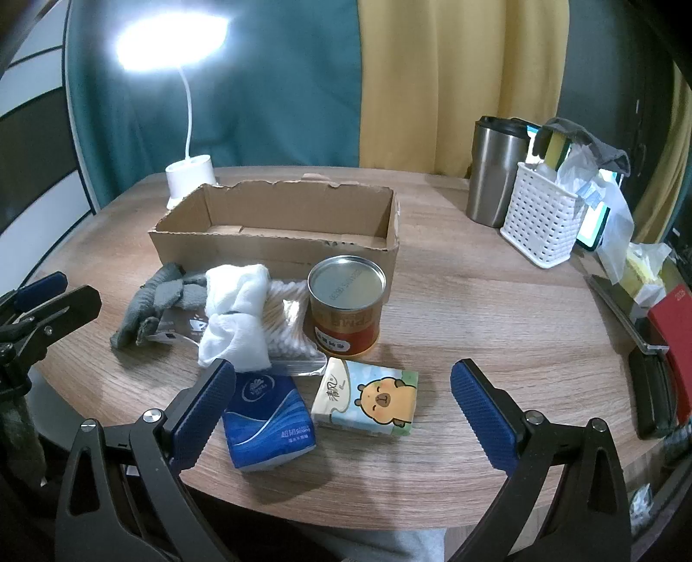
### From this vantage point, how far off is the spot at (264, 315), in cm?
approximately 20.3 centimetres

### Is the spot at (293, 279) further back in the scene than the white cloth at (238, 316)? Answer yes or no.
yes

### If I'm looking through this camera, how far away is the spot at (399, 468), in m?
approximately 0.139 metres

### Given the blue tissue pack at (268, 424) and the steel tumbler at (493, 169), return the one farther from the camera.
the steel tumbler

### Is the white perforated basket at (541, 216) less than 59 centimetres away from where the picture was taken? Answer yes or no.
yes

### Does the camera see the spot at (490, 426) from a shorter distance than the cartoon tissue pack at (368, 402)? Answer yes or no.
yes

